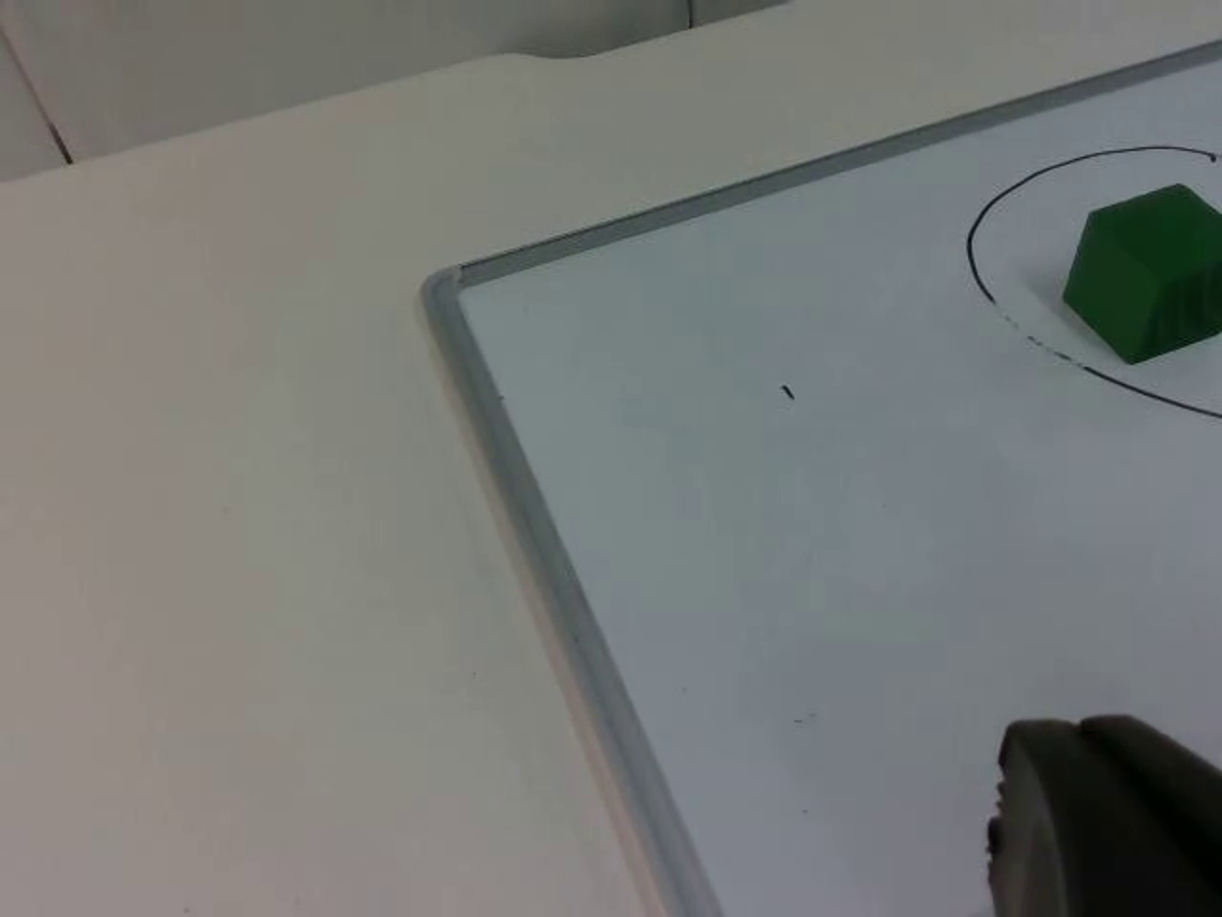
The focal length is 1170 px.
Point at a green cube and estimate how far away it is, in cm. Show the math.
Location: (1146, 274)
Edge pixels: (1123, 201), (1173, 350)
Size in pixels = √((1173 - 1123)² + (350 - 201)²) = 157 px
True size ≈ 6.8 cm
Depth = focal length × true size / size in pixels = 1170 × 6.8 / 157 = 50.7 cm
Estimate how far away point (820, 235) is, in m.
0.596
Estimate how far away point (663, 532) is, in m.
0.479
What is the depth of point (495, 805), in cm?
40.8
